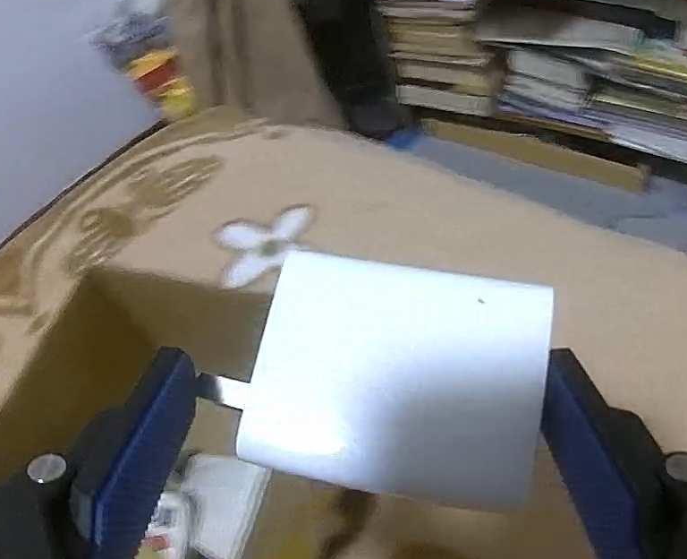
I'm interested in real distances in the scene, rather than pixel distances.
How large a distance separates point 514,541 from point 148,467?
23.2 centimetres

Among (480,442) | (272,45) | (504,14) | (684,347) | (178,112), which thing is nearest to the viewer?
(480,442)

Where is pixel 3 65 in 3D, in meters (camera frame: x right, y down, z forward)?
(-0.774, -0.451, 1.001)

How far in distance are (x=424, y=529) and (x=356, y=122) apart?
1.117 m

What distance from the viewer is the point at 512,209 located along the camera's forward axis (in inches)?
16.38

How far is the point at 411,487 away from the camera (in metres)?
0.101

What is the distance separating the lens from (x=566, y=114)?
3.206ft

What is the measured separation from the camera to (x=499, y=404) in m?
0.104

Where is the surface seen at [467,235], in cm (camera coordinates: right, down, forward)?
(9.2, -3.2, 40.5)

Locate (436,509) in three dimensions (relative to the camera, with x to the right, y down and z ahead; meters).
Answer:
(0.048, 0.124, 0.275)

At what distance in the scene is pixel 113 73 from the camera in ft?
3.965

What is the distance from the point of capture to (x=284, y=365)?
113 millimetres

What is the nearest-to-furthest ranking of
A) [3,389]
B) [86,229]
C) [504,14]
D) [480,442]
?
1. [480,442]
2. [3,389]
3. [86,229]
4. [504,14]

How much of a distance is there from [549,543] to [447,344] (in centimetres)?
20.3

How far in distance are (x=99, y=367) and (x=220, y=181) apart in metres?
0.269

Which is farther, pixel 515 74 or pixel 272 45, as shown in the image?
pixel 272 45

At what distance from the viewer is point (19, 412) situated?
0.238 meters

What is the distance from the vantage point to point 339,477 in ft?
0.341

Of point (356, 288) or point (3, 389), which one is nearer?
point (356, 288)

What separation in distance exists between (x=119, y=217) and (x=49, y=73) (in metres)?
0.836

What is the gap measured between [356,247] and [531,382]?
12.43 inches

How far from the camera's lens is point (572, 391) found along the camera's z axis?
93mm

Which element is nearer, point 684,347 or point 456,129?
point 684,347
